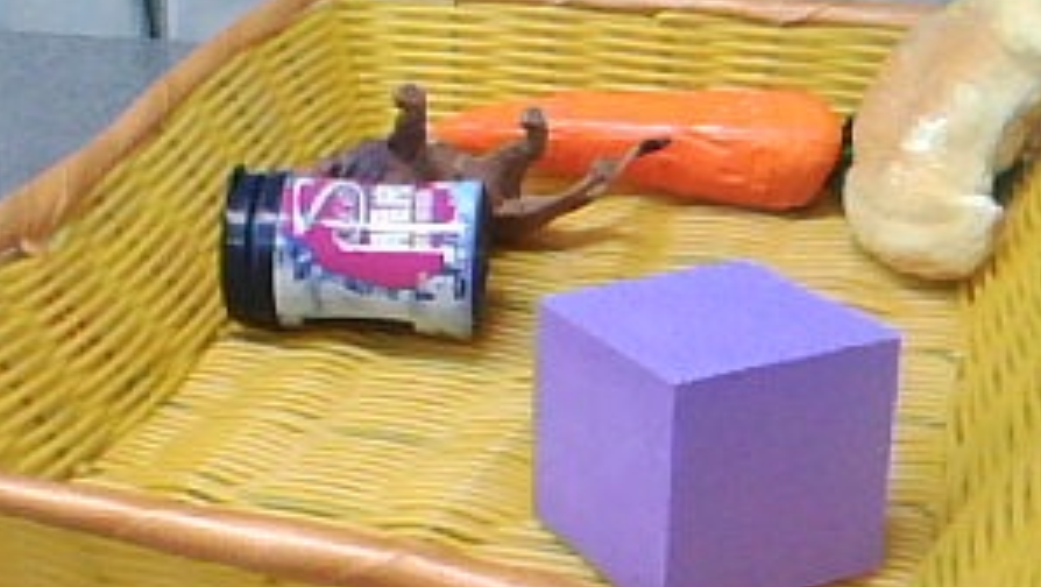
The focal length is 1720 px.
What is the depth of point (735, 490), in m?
0.383
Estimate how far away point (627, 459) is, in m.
0.390
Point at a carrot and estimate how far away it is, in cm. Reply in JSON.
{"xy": [759, 148], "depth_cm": 58.9}
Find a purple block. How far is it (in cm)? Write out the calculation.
Pixel: (710, 400)
Opposite edges: (536, 436), (889, 436)
Span in the image = 889 − 536 = 353 px
True span ≈ 8.1 cm
Distance = focal length × true span ÷ span in the image = 1720 × 8.1 ÷ 353 = 39.5 cm
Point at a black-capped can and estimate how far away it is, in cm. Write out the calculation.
Pixel: (323, 249)
Opposite edges: (226, 246), (487, 261)
Span in the image = √((487 − 226)² + (261 − 246)²) = 261 px
True span ≈ 7.8 cm
Distance = focal length × true span ÷ span in the image = 1720 × 7.8 ÷ 261 = 51.4 cm
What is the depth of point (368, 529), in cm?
43.7
